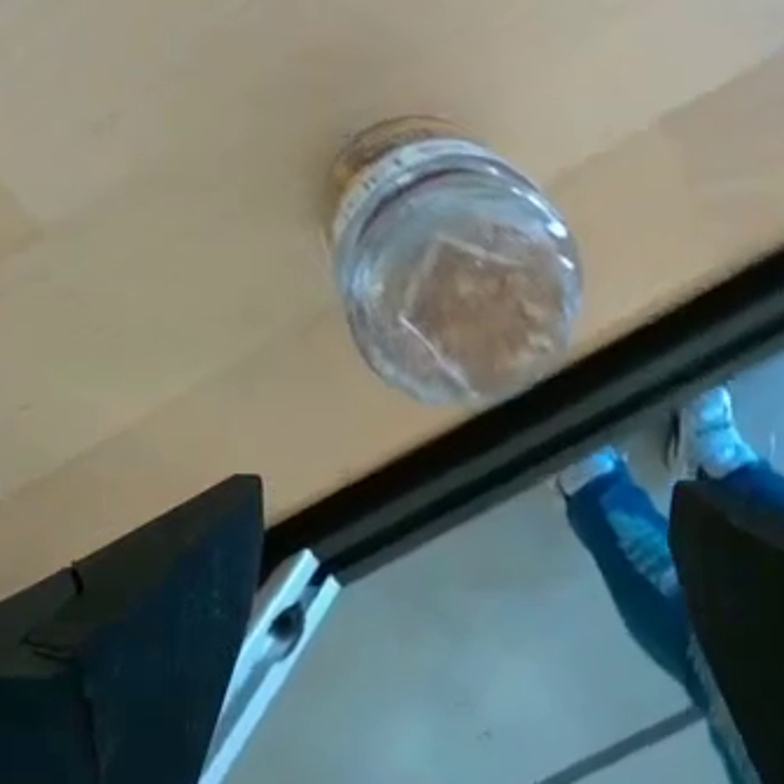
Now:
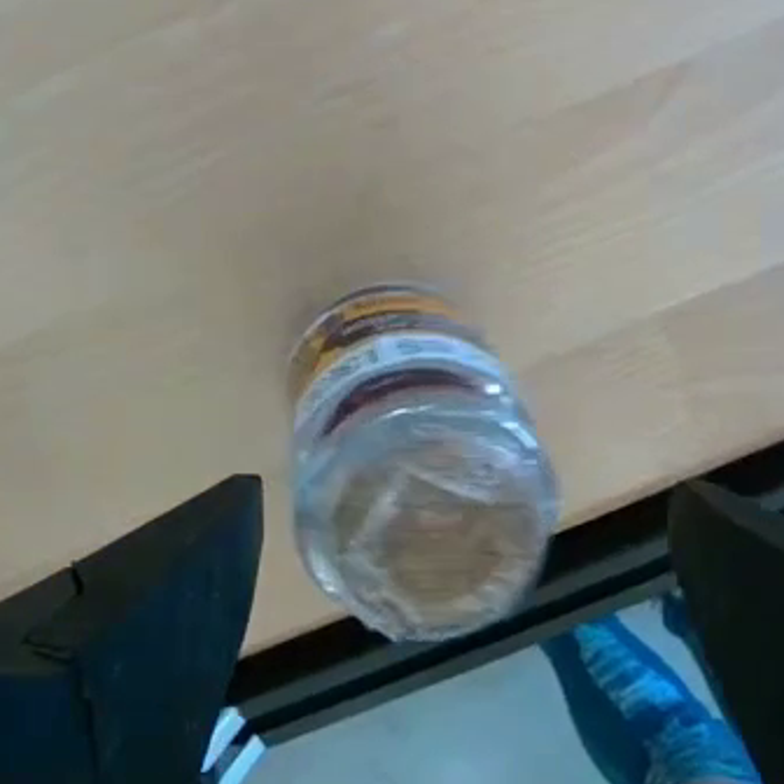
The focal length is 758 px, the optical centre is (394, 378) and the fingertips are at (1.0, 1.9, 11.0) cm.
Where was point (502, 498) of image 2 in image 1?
[533, 260]
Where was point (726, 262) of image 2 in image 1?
[721, 58]
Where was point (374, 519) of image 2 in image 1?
[419, 294]
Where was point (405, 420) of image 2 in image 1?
[435, 204]
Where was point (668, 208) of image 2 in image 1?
[659, 9]
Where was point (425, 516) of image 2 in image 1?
[464, 288]
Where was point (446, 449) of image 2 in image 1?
[476, 221]
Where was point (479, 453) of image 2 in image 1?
[507, 222]
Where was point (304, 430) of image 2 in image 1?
[344, 239]
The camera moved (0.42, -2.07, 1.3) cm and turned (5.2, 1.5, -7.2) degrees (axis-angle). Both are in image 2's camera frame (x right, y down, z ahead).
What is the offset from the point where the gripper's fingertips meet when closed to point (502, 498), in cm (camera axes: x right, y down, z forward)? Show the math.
In image 1: (533, 260)
Lens distortion: small
Corrected for the turn = (533, 260) rotated by (-5.2, -1.5, 7.2) degrees = (521, 347)
Parallax in y = 347 - 498 = -151 px
Pixels from centre = 347 - 378 = -31 px
Depth = (focal length * move down - pixels from centre * move ahead) / parallax = (758 * (-2.07) - (-31) * 1.3) / (-151) = (-1569.06 - (-40.3)) / (-151) = -1528.76 / (-151) = 10.1 cm
Right of the camera = (x - centre x) * depth / focal length = (502 - 394) * 10.1 / 758 = 1.4 cm
Down from the camera = (y - centre y) * depth / focal length = (498 - 378) * 10.1 / 758 = 1.6 cm
From the fingertips = (right, down, depth) - fingertips = (1.4, 1.6, 10.1) - (1.0, 1.9, 11.0) = (0.4, -0.3, -0.9) cm
Would the fingertips close on that exact spot? yes
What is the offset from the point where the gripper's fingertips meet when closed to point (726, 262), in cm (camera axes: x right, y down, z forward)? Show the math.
In image 1: (721, 58)
Lens distortion: small
Corrected for the turn = (721, 58) rotated by (-5.2, -1.5, 7.2) degrees = (720, 179)
Parallax in y = 179 - 262 = -83 px
Pixels from centre = 179 - 378 = -199 px
Depth = (focal length * move down - pixels from centre * move ahead) / parallax = (758 * (-2.07) - (-199) * 1.3) / (-83) = (-1569.06 - (-258.7)) / (-83) = -1310.36 / (-83) = 15.8 cm
Right of the camera = (x - centre x) * depth / focal length = (726 - 394) * 15.8 / 758 = 6.9 cm
Down from the camera = (y - centre y) * depth / focal length = (262 - 378) * 15.8 / 758 = -2.4 cm
From the fingertips = (right, down, depth) - fingertips = (6.9, -2.4, 15.8) - (1.0, 1.9, 11.0) = (5.9, -4.3, 4.8) cm
Would the fingertips close on that exact spot? no
